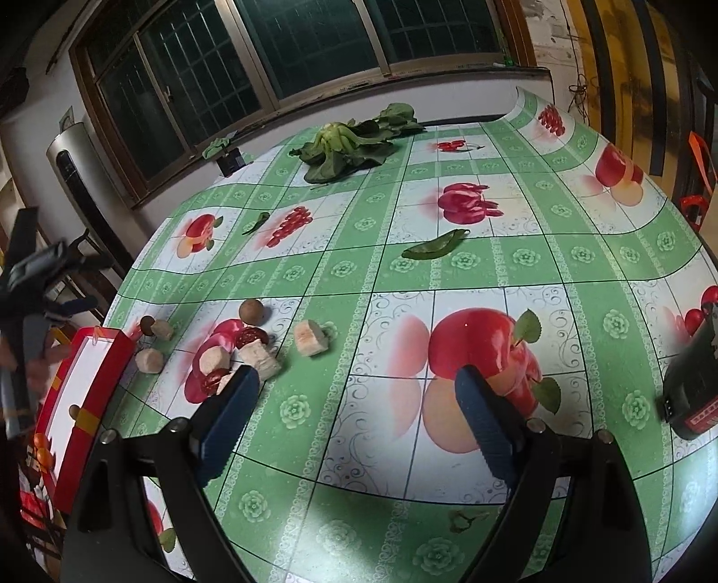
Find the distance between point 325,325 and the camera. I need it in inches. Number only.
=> 7.7
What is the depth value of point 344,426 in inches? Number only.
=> 5.4
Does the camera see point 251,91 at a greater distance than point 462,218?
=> yes
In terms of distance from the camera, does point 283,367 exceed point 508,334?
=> yes
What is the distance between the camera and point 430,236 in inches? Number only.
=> 9.0
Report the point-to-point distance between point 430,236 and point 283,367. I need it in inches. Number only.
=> 6.2
